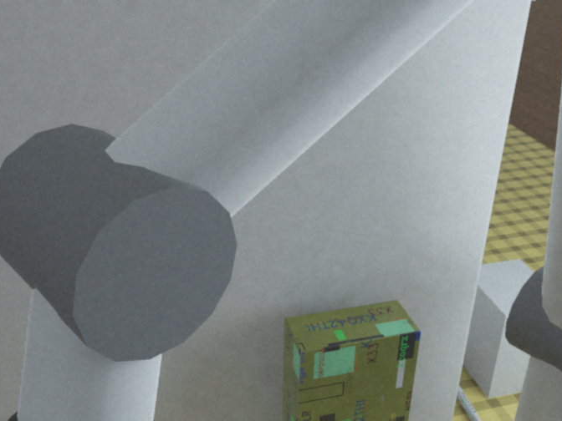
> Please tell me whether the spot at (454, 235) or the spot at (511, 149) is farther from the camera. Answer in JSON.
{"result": "spot at (511, 149)"}
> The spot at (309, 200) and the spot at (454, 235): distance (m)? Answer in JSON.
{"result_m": 0.128}
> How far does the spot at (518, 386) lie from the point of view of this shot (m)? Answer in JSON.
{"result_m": 0.662}
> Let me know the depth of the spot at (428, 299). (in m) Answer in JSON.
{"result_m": 0.542}
